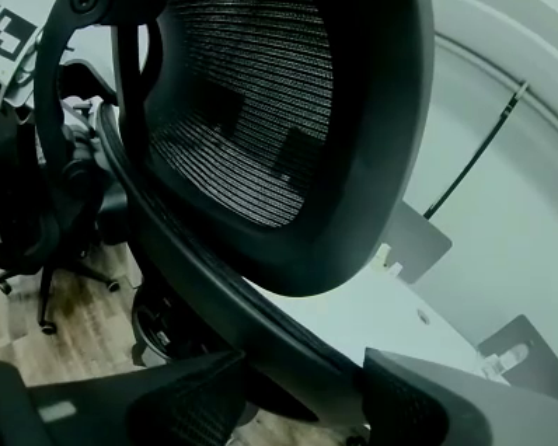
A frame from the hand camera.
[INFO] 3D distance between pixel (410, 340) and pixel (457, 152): 861 mm
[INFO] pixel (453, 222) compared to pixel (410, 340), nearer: pixel (410, 340)
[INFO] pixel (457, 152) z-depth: 770 mm
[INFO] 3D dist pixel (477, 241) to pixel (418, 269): 416 mm
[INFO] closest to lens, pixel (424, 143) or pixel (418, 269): pixel (418, 269)
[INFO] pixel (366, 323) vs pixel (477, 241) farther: pixel (477, 241)
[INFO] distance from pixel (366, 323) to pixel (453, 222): 731 mm
